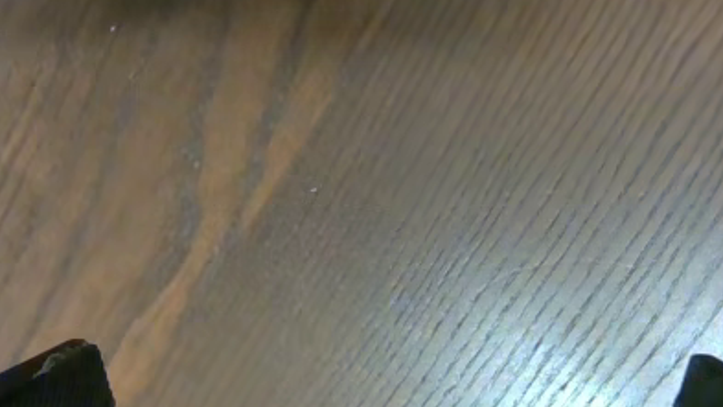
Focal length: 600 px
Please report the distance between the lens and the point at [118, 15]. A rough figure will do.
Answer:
Somewhere near 0.20 meters.
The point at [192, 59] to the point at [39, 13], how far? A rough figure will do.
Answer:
Roughly 0.06 meters in a straight line.
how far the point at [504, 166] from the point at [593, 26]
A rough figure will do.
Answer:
That's roughly 0.05 meters.
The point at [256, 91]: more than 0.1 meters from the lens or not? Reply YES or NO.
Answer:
YES
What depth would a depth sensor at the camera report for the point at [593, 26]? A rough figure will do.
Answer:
Estimated at 0.19 meters.
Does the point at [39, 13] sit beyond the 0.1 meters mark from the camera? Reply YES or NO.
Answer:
YES
